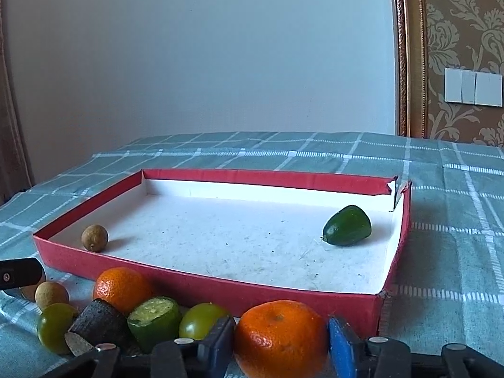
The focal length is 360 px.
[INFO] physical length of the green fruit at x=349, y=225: 0.04 m
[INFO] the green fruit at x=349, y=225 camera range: 0.28 m
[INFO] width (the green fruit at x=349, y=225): 0.03 m
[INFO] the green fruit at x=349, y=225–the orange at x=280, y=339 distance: 0.18 m
